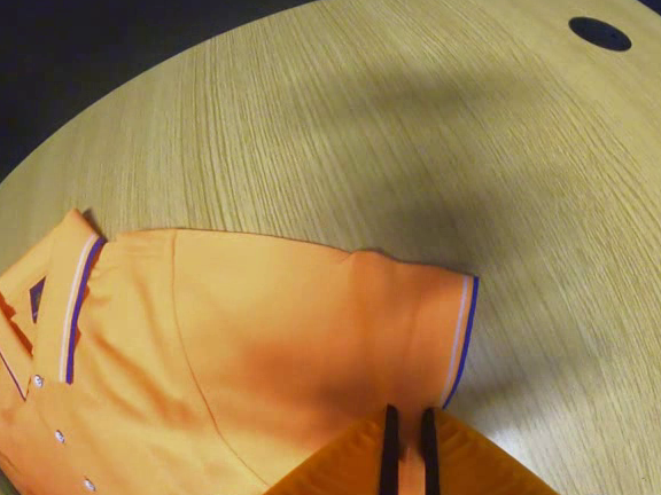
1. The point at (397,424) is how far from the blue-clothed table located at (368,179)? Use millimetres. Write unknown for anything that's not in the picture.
unknown
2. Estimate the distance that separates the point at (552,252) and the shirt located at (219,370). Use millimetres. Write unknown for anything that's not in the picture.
173
